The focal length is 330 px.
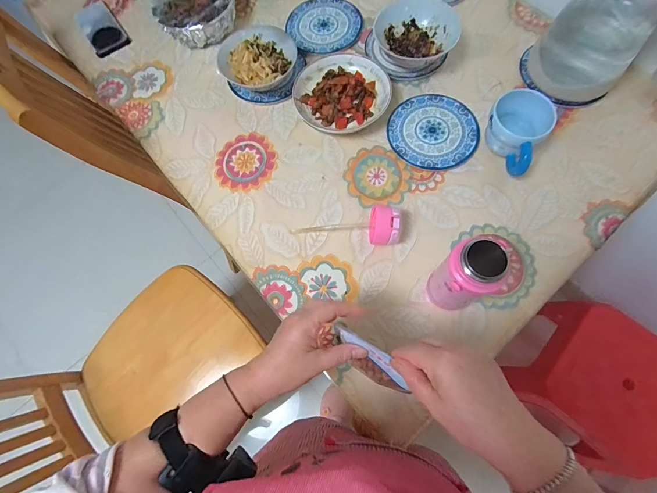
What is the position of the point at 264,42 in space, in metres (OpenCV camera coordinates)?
(-0.129, -0.410, 0.664)

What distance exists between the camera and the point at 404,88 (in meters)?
0.663

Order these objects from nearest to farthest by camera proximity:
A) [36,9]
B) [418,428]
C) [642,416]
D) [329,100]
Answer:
[418,428]
[329,100]
[642,416]
[36,9]

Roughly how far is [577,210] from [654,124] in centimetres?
24.5

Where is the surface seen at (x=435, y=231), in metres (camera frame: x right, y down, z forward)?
(0.182, -0.026, 0.561)

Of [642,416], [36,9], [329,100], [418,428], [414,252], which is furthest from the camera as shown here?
[36,9]

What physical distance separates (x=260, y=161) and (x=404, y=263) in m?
0.327

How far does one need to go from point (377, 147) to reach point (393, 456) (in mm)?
490

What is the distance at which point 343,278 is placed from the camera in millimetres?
544

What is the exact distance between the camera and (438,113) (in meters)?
0.630

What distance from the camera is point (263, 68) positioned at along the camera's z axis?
630 millimetres

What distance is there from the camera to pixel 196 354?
0.835 metres

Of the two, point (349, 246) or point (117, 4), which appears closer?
point (349, 246)

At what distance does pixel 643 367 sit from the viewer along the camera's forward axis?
0.754 metres

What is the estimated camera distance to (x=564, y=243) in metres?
0.540

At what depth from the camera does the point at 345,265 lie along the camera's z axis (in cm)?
55.1

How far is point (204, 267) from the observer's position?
1.429 metres

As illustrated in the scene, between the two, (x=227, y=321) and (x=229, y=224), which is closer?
(x=229, y=224)

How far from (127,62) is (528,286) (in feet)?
3.050

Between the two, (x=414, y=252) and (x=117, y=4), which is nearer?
(x=414, y=252)

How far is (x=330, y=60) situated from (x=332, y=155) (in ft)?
0.649

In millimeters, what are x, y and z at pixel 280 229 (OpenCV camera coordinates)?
(-84, -30, 580)

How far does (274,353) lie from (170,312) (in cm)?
65.9
